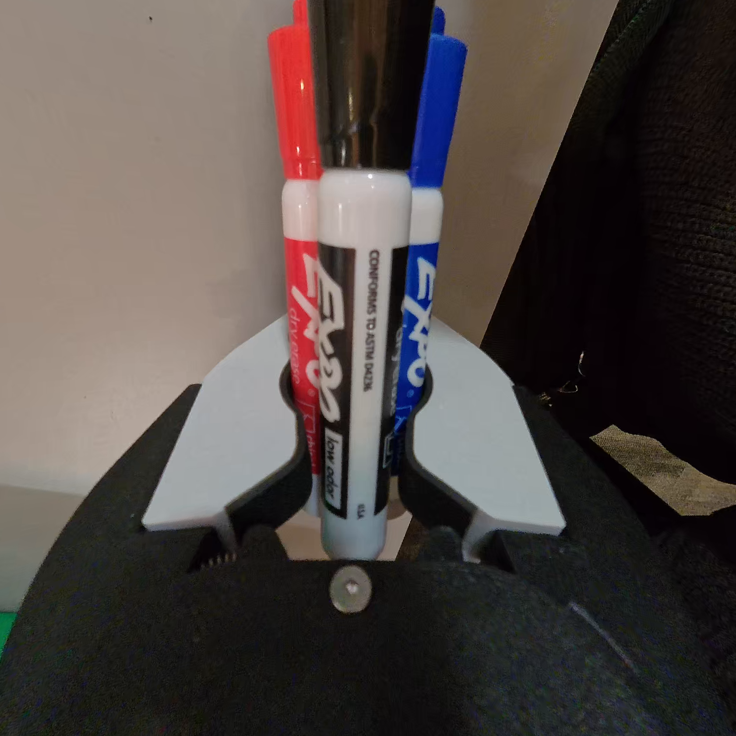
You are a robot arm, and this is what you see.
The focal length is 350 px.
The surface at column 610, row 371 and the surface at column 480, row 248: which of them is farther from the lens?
surface at column 610, row 371
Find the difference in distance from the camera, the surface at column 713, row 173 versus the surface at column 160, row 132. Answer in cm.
4.2
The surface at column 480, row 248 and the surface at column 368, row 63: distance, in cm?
13.9
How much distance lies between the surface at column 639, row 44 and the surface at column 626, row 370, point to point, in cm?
20.0
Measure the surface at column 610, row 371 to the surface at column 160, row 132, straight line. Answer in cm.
30.2
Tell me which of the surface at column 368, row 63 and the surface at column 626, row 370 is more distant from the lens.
surface at column 626, row 370
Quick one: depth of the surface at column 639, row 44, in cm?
20.3
